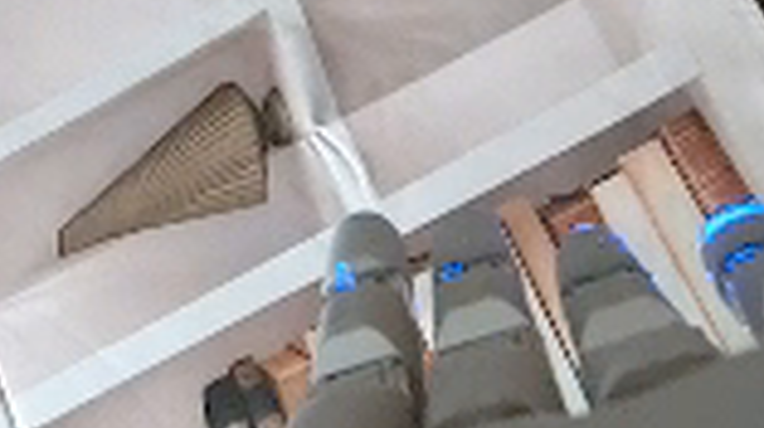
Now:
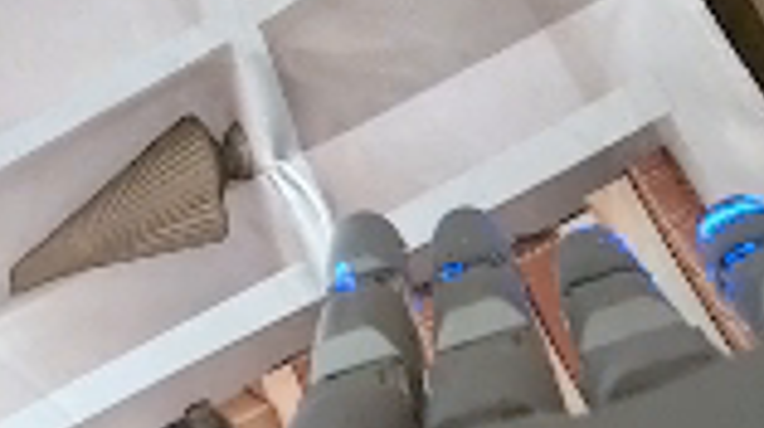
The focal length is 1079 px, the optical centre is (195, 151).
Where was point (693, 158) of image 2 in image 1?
[722, 119]
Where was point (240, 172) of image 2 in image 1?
[280, 137]
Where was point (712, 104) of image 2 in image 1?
[742, 67]
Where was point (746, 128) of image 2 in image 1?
out of view
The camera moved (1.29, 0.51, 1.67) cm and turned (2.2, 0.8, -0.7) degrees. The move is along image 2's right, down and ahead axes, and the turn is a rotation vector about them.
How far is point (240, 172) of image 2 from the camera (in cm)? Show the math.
In image 1: (280, 137)
Lens distortion: small
With the camera's turn undone = (280, 137) rotated by (-2.2, -0.8, 0.7) degrees = (265, 179)
Shift in x = 265 - 240 = 25 px
Pixels from centre = 265 - 195 = 70 px
Depth = (focal length * move right - pixels from centre * move ahead) / shift = (1079 * 1.29 - 70 * 1.67) / 25 = (1391.91 - 116.9) / 25 = 1275.01 / 25 = 51.0 cm
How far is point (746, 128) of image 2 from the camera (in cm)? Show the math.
In image 1: out of view, so can't triangulate
Estimated depth ≈ 43.8 cm
